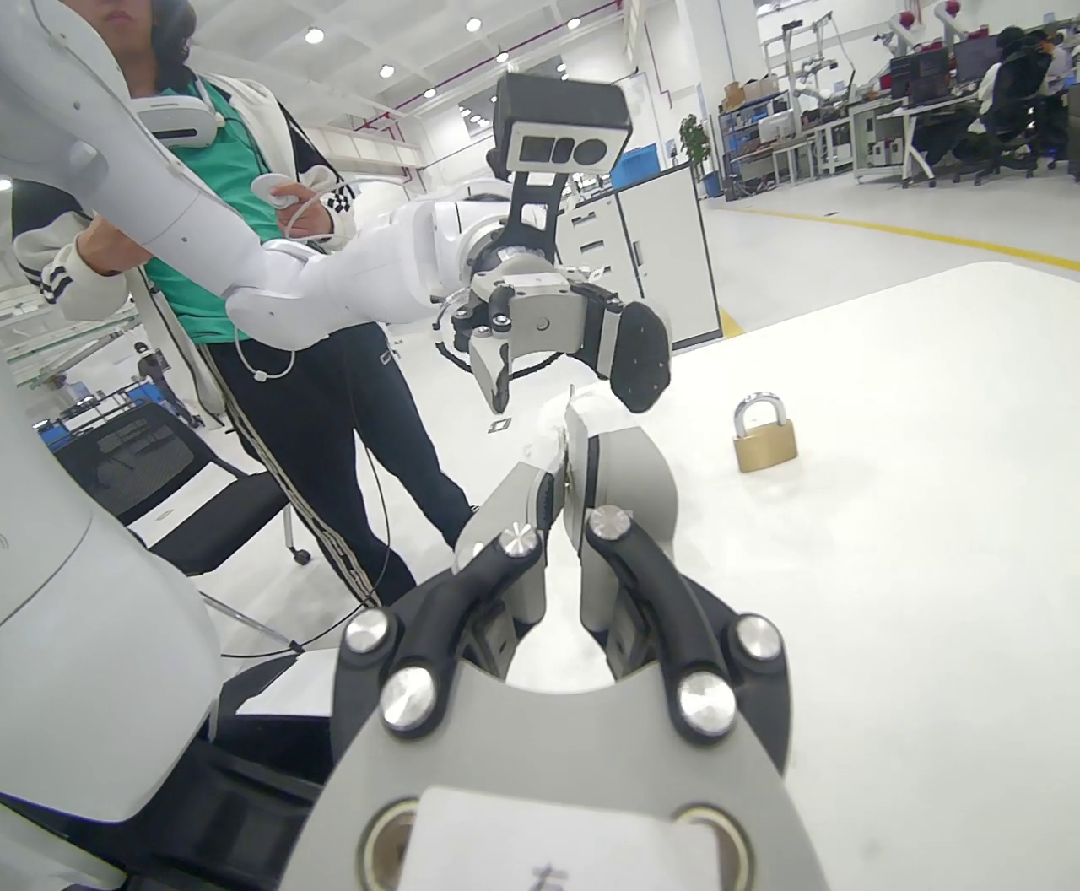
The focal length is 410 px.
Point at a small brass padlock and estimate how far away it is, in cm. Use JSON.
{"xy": [763, 446], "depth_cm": 30.6}
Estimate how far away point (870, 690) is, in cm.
16.7
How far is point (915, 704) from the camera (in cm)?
15.5
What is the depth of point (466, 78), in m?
5.439
